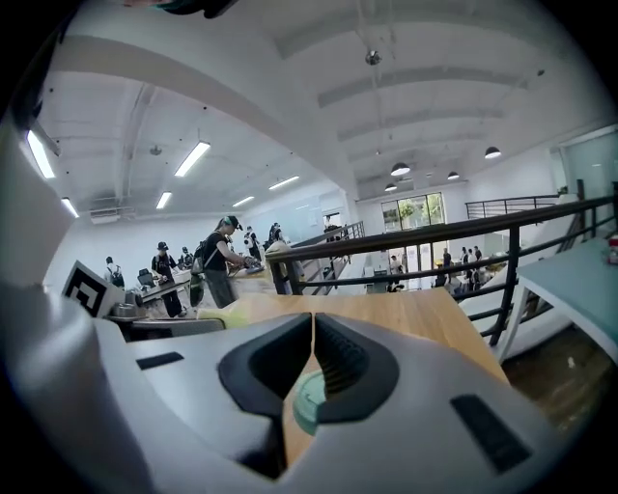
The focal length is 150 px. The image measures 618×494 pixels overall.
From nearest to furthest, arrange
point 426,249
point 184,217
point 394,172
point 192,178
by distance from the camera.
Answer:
point 394,172 < point 192,178 < point 184,217 < point 426,249

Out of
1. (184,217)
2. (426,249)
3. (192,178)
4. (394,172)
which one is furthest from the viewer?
(426,249)

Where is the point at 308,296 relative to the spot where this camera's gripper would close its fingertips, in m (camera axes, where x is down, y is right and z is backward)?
(0.238, -0.023, -0.677)

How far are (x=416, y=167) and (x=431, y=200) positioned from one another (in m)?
1.54

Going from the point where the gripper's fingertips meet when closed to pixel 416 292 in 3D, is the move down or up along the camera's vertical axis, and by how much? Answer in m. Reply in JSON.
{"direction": "down", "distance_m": 0.165}

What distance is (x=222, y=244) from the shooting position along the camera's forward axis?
1.53 metres

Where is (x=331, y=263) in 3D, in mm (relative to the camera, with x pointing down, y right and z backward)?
(287, 263, -2132)

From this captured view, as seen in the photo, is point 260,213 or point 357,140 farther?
point 260,213

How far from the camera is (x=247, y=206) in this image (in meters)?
6.62

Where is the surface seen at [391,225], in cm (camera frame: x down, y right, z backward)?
(-86.2, 346.5, -603.6)

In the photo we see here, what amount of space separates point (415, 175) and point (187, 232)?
9.49m

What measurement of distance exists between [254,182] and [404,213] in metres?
6.57

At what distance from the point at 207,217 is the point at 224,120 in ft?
14.90

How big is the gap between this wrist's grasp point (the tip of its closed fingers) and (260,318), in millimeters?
642

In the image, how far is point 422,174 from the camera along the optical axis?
483.5 centimetres

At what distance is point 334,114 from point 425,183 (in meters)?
4.71

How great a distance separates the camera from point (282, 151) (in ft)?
13.19

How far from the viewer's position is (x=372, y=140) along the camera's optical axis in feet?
12.22

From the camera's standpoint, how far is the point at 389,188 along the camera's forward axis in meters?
5.47

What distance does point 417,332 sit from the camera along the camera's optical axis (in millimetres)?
352

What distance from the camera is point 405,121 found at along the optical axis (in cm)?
280.2

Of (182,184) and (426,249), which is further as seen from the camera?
(426,249)

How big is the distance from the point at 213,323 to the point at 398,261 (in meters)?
8.08

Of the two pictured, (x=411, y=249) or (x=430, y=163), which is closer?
(x=430, y=163)

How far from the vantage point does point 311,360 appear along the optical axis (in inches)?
13.81

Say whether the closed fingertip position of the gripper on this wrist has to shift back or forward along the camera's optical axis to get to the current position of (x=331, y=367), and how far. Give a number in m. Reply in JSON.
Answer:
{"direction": "back", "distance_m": 0.028}

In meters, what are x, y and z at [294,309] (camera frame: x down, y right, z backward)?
(0.312, -0.091, -0.664)
